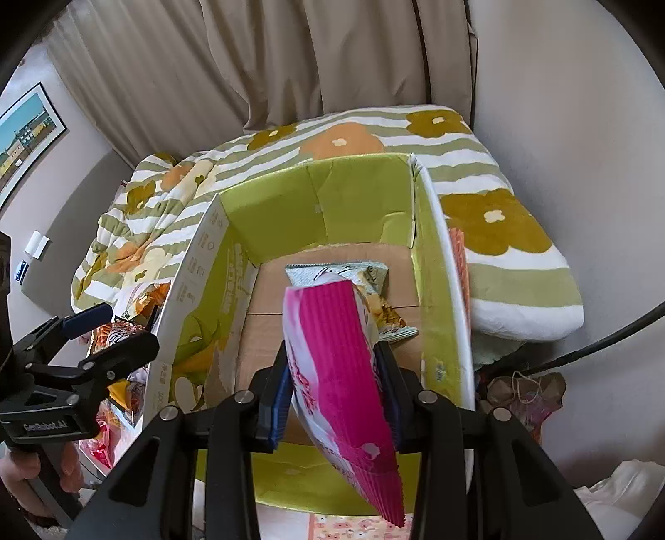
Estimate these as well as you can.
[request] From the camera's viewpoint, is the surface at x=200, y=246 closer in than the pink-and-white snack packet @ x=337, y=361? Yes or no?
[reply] No.
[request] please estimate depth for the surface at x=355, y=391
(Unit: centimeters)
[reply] 7.8
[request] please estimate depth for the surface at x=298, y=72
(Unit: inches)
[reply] 33.9
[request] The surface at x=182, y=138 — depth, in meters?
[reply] 1.152
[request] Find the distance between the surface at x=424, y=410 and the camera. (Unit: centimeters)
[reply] 7.1
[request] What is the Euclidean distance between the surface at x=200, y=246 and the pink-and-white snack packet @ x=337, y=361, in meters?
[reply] 0.242
